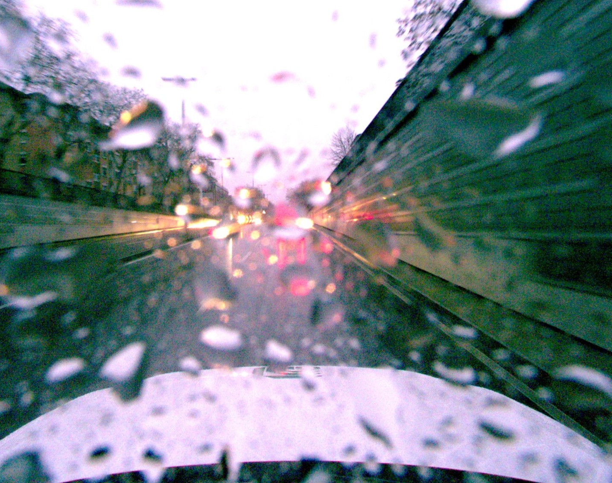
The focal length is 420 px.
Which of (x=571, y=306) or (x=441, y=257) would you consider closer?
(x=571, y=306)

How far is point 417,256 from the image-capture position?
30.2 ft

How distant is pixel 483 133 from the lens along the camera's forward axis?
19.5 ft

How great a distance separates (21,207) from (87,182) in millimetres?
38652

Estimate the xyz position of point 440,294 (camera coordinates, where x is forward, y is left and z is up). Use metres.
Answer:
(6.64, -2.06, -0.78)

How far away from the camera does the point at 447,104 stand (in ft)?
23.5

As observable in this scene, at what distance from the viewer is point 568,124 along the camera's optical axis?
4283 millimetres

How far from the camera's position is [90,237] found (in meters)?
28.9

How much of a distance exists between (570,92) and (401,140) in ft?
19.3

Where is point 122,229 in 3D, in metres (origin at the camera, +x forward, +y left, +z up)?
(34.36, 15.53, 1.02)

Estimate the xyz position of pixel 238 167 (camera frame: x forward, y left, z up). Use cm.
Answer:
(3828, 640, 694)

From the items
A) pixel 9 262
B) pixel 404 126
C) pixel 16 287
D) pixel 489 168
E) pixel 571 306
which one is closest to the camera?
pixel 571 306

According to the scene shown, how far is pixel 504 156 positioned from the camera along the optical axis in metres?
5.50

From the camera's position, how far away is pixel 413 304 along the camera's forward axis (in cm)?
674

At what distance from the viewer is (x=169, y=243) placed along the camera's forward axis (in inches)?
666

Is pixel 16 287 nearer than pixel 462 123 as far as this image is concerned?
No

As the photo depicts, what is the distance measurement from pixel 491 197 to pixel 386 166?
602 centimetres

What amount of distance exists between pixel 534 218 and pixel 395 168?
6044mm

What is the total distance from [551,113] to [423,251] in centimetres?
459

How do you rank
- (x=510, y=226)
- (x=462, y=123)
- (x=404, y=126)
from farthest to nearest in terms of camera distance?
(x=404, y=126) > (x=462, y=123) > (x=510, y=226)

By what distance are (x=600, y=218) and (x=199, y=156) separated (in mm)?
69748

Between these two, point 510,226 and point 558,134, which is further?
point 510,226

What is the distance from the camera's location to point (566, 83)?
4181mm
